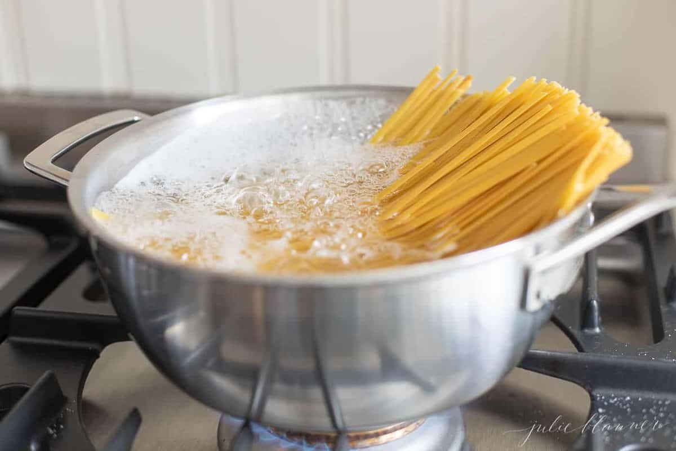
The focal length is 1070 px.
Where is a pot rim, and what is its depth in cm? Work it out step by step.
Position in the image: (298, 280)
Endpoints: (71, 178), (561, 231)
Size in the image = sqrt((561 - 71)^2 + (231 - 178)^2) = 493 px
True size ≈ 23.2 cm
Distance from the camera = focal length * true size / size in the image = 1070 * 23.2 / 493 = 50.4 cm
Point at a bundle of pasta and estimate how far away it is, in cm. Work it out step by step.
Position in the image: (493, 162)
Endpoints: (377, 195), (618, 134)
Size in the image = sqrt((618 - 377)^2 + (195 - 134)^2) = 249 px
True size ≈ 13.6 cm
Distance from the camera = focal length * true size / size in the image = 1070 * 13.6 / 249 = 58.4 cm
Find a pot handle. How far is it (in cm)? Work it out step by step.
Position in the image: (72, 141)
Endpoints: (30, 170), (132, 109)
Size in the image = sqrt((132 - 30)^2 + (170 - 109)^2) = 119 px
True size ≈ 7.0 cm
Distance from the camera = focal length * true size / size in the image = 1070 * 7.0 / 119 = 62.9 cm
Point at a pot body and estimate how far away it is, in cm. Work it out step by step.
Position in the image: (314, 318)
Endpoints: (26, 163), (520, 354)
Size in the image = sqrt((520 - 26)^2 + (354 - 163)^2) = 530 px
True size ≈ 25.7 cm
Distance from the camera = focal length * true size / size in the image = 1070 * 25.7 / 530 = 51.9 cm
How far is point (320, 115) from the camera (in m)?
0.739
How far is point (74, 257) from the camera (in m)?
0.794
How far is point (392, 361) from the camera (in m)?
0.512
